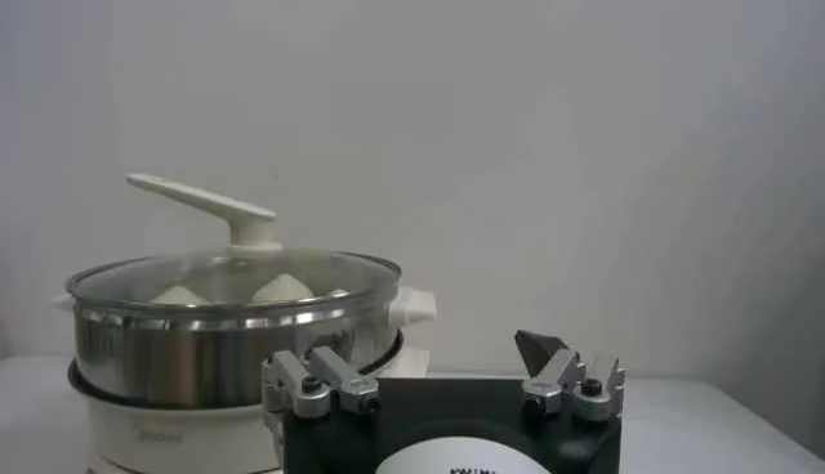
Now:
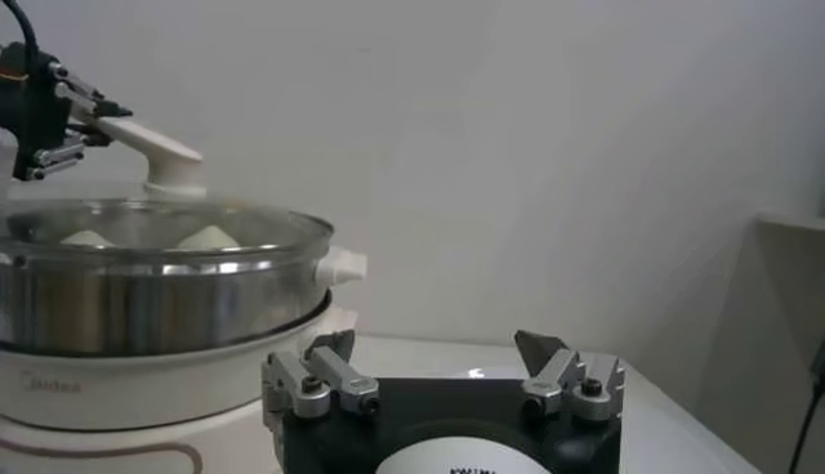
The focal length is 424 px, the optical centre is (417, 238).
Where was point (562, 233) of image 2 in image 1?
[635, 254]
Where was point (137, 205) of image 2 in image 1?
[218, 259]
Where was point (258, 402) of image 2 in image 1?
hidden
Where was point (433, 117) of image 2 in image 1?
[488, 148]
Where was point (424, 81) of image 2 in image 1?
[476, 114]
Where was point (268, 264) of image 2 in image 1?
[342, 312]
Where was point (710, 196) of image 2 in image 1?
[806, 200]
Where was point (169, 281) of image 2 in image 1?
[252, 333]
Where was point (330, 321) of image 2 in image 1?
[403, 362]
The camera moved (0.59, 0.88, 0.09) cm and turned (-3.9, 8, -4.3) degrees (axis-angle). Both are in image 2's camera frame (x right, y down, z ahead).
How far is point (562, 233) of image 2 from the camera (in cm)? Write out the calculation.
Same point in image 1: (635, 254)
Lens distortion: small
Without the rotation = (635, 254) rotated by (3.9, -8, 4.3) degrees = (564, 238)
Shift in y = 238 - 233 = 5 px, too small to triangulate
Depth by eye ~ 72.9 cm
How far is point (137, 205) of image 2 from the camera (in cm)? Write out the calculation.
Same point in image 1: (218, 259)
Lens distortion: small
Without the rotation = (218, 259) rotated by (3.9, -8, 4.3) degrees = (140, 212)
Shift in y = 212 - 205 = 7 px, too small to triangulate
Depth by eye ~ 48.6 cm
